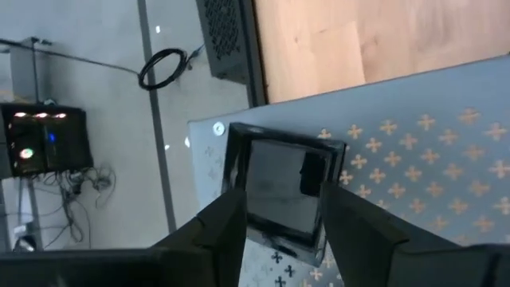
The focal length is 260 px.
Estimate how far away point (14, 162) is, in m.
1.64
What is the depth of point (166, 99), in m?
1.55
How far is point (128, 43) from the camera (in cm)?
167.0
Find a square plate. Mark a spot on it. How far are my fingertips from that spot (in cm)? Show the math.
Where the fingertips would meet: pixel (280, 191), depth ≈ 11.0 cm
Square plate: pixel (279, 191), depth ≈ 14.0 cm
Forward = object depth - fingertip depth = 14.0 - 11.0 = 3.0 cm
Right of the fingertips ≈ 0.2 cm
Down from the fingertips ≈ 0.6 cm
Distance = √(forward² + right² + down²) = √(3.0² + 0.2² + 0.6²) = 3.1 cm
